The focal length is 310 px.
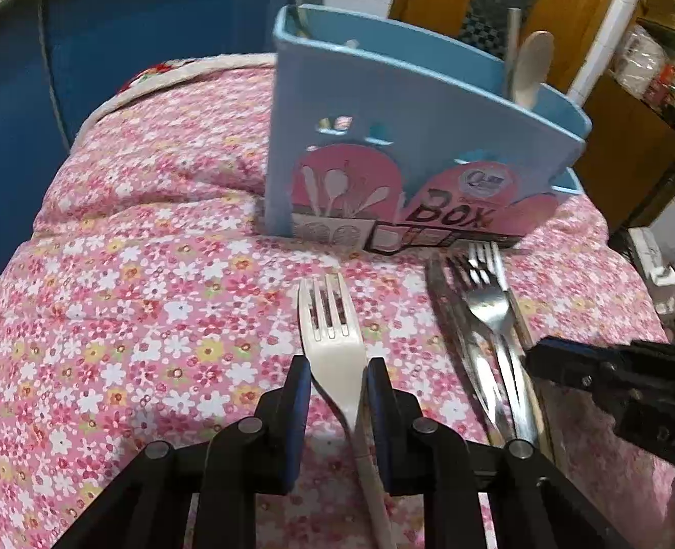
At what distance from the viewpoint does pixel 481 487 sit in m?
0.062

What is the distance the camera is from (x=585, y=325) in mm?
173

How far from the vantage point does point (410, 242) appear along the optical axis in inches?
7.17

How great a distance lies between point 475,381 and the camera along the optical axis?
0.444ft

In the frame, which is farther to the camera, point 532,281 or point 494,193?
point 532,281

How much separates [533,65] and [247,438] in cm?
21.6

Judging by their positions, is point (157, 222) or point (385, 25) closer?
point (385, 25)

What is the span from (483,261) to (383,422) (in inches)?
5.29

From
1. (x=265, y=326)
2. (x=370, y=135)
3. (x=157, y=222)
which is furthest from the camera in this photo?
(x=157, y=222)

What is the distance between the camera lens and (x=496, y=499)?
0.058 metres

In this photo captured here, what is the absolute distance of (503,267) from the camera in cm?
18.0

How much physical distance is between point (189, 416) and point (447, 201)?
0.502 feet

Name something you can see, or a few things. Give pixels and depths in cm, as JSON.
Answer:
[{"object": "pink floral cloth", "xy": [139, 304], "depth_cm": 13.1}, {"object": "cream fork", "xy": [331, 340], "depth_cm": 13.3}, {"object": "blue utensil box", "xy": [409, 161], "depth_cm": 12.6}]

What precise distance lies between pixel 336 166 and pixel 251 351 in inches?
3.46

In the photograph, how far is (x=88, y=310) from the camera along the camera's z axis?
122 millimetres

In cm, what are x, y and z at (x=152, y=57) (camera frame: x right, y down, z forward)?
(-35.8, -42.5, 42.2)

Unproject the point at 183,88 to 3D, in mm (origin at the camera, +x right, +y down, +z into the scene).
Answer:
(-168, -205, 269)

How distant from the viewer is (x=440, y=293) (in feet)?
0.530
